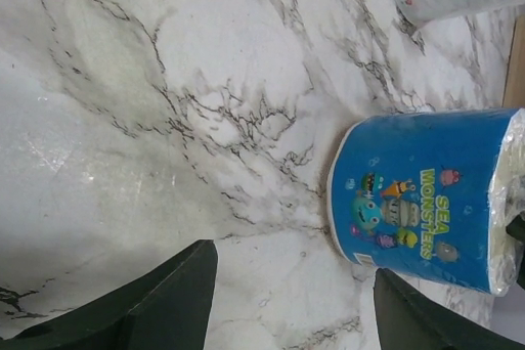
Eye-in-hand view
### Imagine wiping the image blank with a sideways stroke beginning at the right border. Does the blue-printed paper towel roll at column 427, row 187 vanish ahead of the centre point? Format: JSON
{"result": "yes"}

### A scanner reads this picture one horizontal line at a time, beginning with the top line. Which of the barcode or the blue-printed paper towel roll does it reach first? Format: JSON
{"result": "the blue-printed paper towel roll"}

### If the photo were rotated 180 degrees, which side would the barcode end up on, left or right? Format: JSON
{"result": "left"}

